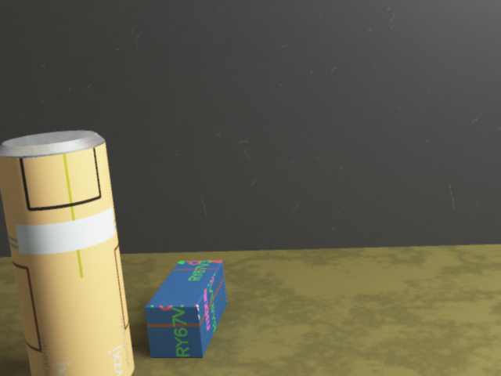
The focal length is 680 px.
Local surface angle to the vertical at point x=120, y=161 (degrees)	0°
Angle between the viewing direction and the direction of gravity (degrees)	77°
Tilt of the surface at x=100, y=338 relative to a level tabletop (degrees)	90°
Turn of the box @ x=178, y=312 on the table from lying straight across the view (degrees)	81°
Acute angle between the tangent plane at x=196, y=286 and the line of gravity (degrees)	90°
